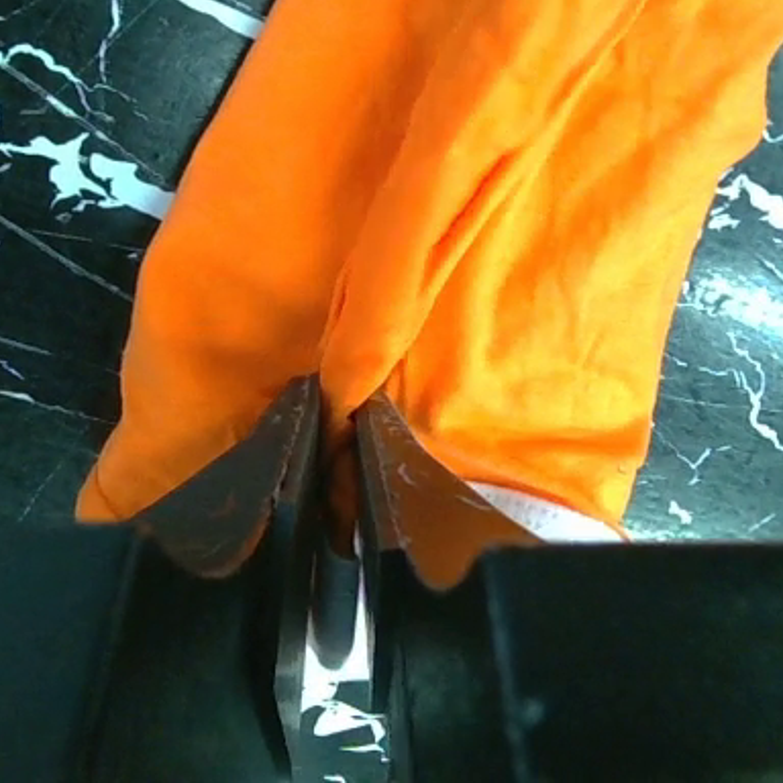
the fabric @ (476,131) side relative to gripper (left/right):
Right.
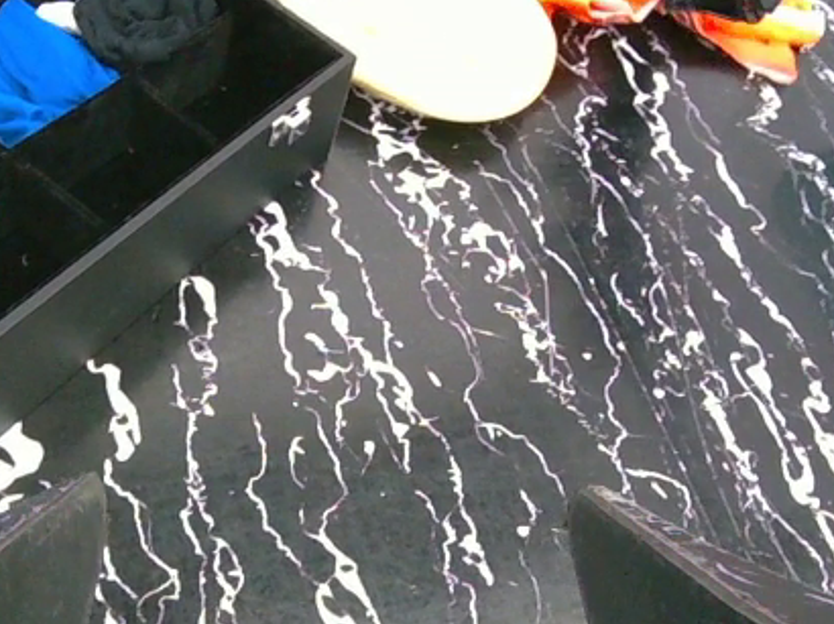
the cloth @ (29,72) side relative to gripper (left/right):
Left.
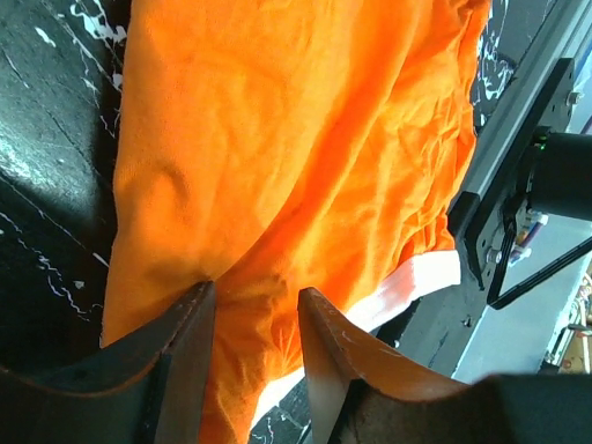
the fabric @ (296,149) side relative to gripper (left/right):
Right.
